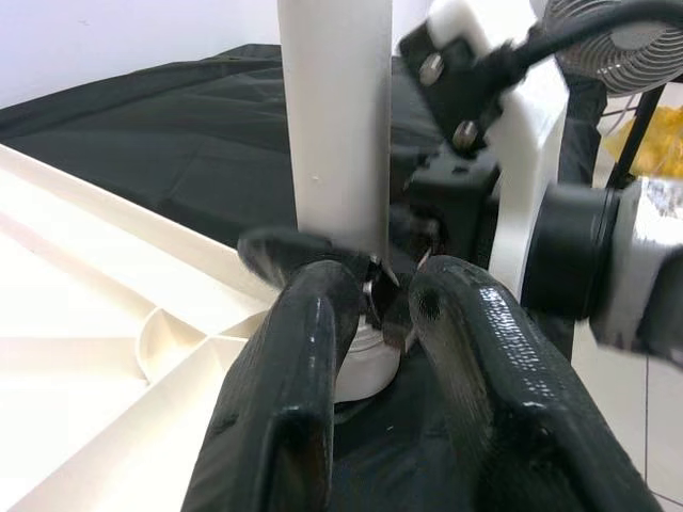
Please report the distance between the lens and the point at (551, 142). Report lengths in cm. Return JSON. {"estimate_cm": 12.8}
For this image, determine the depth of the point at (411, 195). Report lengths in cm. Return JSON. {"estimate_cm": 16.0}
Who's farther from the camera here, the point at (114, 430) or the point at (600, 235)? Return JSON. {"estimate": "point at (114, 430)"}
